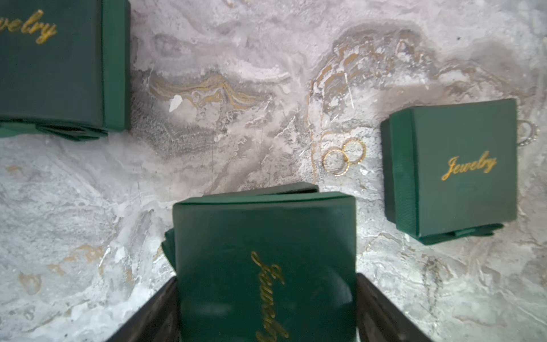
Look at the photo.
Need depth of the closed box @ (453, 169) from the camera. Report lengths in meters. 0.131 meters.
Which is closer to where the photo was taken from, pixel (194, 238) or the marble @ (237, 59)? Pixel (194, 238).
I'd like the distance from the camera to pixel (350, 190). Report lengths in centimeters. 16.0 centimeters.
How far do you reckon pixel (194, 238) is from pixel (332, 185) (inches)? 4.5 inches.
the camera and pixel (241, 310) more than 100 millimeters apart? No.
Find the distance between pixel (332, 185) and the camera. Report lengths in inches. 6.2 inches.
